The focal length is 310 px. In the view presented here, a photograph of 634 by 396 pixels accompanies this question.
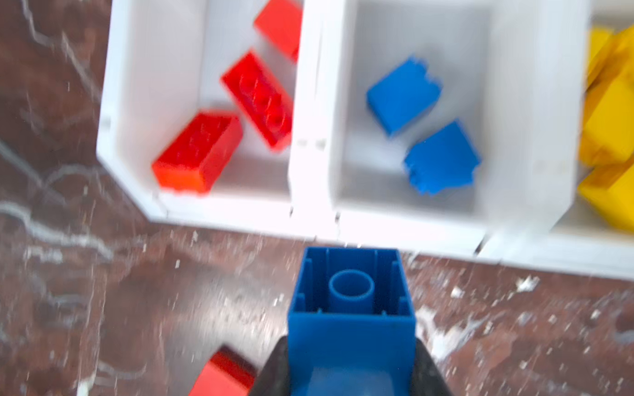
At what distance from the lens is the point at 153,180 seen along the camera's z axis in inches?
8.55

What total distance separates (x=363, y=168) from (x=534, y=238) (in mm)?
117

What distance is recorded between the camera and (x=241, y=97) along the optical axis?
22.6cm

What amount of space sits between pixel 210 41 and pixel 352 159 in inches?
5.72

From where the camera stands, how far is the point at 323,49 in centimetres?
15.8

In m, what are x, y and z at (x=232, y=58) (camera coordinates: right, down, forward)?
(-0.066, -0.105, 0.248)

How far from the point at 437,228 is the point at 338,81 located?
10.2 cm

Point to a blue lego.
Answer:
[351,315]

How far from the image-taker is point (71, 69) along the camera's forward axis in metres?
0.28

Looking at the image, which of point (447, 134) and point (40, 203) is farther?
point (40, 203)

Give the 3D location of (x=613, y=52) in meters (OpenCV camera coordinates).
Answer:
(0.192, -0.088, 0.177)

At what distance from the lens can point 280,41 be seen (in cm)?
22.5

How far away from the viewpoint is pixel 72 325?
0.947ft

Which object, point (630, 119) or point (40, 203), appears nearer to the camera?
point (630, 119)

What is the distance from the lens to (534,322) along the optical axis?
221 millimetres

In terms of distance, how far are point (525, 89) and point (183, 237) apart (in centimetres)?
26.0

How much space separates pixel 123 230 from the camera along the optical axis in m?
0.28

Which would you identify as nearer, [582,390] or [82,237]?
[582,390]
